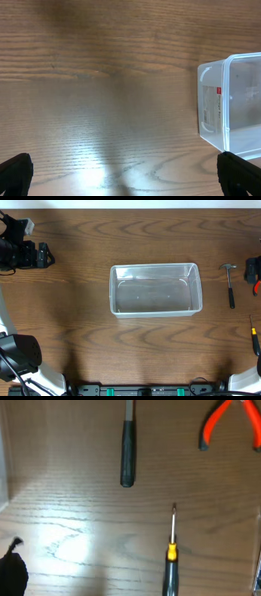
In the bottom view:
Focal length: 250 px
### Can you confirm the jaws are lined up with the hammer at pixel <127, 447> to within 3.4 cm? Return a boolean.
true

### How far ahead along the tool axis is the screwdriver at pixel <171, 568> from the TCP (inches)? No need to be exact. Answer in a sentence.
The remaining forward travel before the fingers are even with the screwdriver at pixel <171, 568> is 7 in.

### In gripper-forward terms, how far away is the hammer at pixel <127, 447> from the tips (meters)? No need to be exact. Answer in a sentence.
Counting only the direction the gripper points, the hammer at pixel <127, 447> is ahead of the jaw tips by 0.22 m.

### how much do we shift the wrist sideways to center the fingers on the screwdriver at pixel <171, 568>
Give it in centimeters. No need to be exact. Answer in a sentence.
Laterally, the screwdriver at pixel <171, 568> lies away from the gripper tips by 4 cm to the right.

